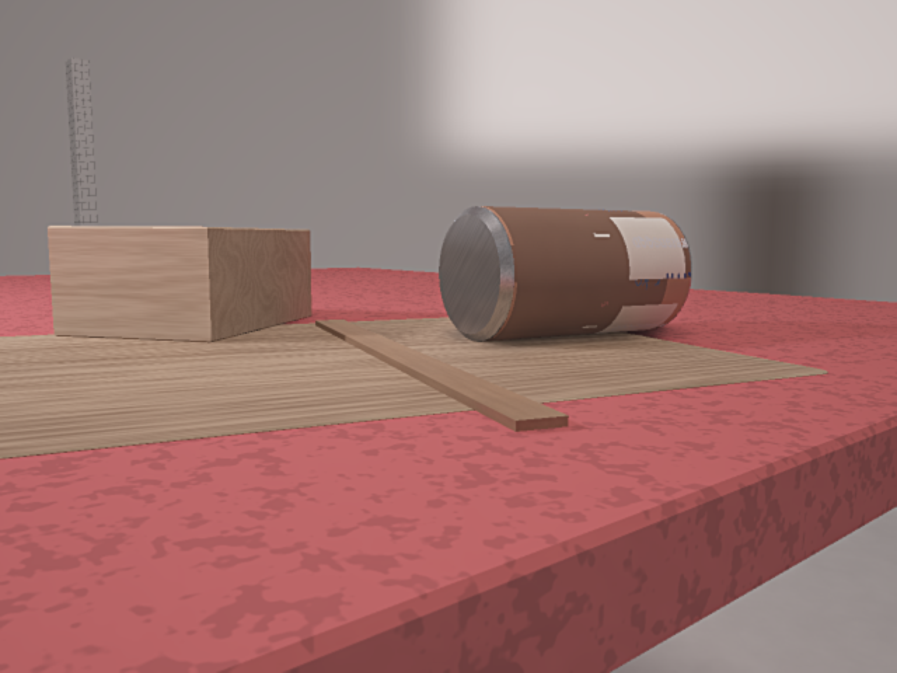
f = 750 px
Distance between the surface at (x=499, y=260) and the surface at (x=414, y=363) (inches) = 3.1
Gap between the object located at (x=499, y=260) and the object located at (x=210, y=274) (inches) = 3.9
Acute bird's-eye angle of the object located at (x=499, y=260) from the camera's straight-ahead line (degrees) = 60
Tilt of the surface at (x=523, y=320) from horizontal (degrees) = 51
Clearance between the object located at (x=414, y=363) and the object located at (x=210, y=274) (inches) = 0.8
